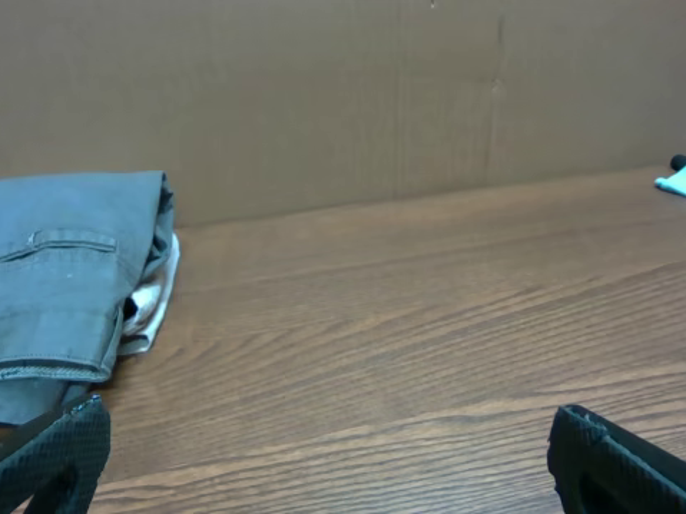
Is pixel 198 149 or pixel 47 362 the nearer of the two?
pixel 47 362

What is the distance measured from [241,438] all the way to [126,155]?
385 mm

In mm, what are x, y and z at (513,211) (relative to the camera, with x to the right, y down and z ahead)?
(220, -59, 605)

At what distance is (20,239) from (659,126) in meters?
0.858

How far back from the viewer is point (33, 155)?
20.18 inches

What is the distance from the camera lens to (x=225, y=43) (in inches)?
20.19

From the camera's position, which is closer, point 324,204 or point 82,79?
point 82,79

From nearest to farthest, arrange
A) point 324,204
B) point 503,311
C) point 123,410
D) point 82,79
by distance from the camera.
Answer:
point 123,410 < point 503,311 < point 82,79 < point 324,204

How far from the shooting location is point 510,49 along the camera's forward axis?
60.8 centimetres

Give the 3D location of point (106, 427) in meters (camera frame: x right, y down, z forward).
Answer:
(-0.050, 0.036, 0.096)

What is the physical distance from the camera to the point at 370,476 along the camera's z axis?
0.912 ft

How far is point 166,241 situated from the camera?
434 mm

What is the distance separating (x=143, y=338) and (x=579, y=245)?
457mm

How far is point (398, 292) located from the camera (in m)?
0.450

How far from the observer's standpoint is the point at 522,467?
0.280 m

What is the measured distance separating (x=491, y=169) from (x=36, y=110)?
585 mm

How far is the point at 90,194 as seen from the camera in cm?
40.6

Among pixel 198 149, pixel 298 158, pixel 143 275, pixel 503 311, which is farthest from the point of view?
pixel 298 158

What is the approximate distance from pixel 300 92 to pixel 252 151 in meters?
0.092

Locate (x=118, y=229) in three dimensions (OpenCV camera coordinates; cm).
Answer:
(-18.7, -2.3, 38.2)

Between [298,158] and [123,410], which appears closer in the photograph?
[123,410]

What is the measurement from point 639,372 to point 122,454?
0.367 meters

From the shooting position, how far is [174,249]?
20.38 inches
